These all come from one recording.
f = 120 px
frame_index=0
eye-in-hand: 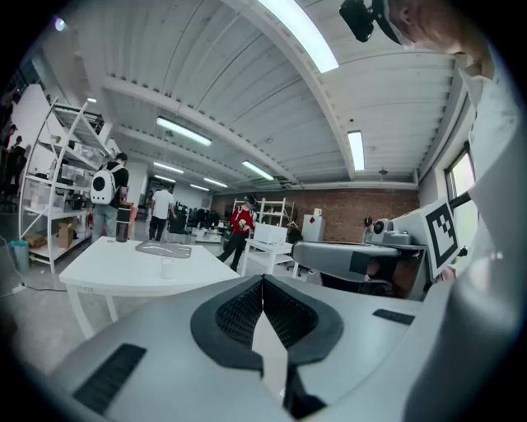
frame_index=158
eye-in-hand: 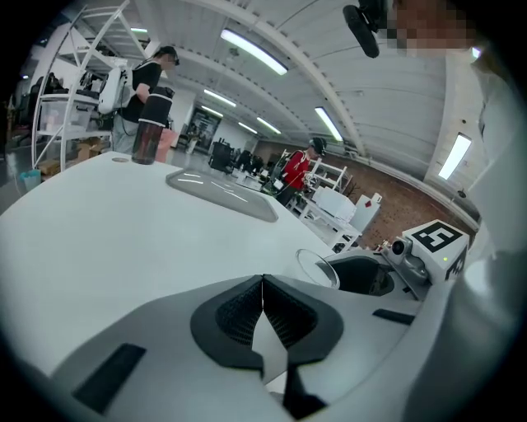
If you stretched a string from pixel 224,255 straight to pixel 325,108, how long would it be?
~3.78 meters

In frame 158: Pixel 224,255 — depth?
~0.19 meters

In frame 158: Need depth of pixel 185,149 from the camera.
~5.15 meters

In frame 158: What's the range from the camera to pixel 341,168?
~3.70 meters

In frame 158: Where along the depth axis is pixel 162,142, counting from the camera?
~1.56 meters

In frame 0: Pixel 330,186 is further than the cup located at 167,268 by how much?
~3.15 meters

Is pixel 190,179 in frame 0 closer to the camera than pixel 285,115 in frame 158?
no

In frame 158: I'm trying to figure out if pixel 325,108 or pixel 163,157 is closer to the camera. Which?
pixel 163,157

